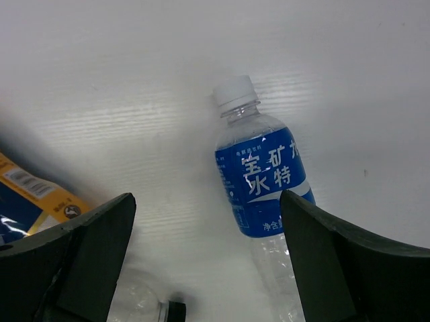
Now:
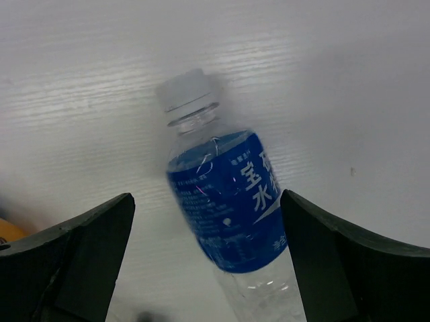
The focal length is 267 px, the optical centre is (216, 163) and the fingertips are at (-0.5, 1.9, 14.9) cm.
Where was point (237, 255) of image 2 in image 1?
[239, 220]
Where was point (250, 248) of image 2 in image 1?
[245, 219]
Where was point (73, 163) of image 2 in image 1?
[134, 151]
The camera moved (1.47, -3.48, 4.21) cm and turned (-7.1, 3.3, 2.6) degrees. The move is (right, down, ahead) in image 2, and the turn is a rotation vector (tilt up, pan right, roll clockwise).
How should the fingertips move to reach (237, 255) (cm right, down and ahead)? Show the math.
In image 1: (239, 220)
Lens distortion: small
Corrected for the turn = (239, 220) rotated by (7.1, -3.3, -2.6) degrees = (225, 185)
Parallax in y = 185 - 255 = -70 px
Pixels from centre = 185 - 163 = 22 px
Depth = (focal length * move down - pixels from centre * move ahead) / parallax = (267 * (-3.48) - 22 * 4.21) / (-70) = (-929.16 - 92.62) / (-70) = -1021.78 / (-70) = 14.6 cm
Right of the camera = (x - centre x) * depth / focal length = (237 - 216) * 14.6 / 267 = 1.1 cm
Down from the camera = (y - centre y) * depth / focal length = (255 - 163) * 14.6 / 267 = 5.0 cm
From the fingertips = (right, down, depth) - fingertips = (1.1, 5.0, 14.6) - (-0.5, 1.9, 14.9) = (1.6, 3.1, -0.3) cm
Is that point where the fingertips would close? no
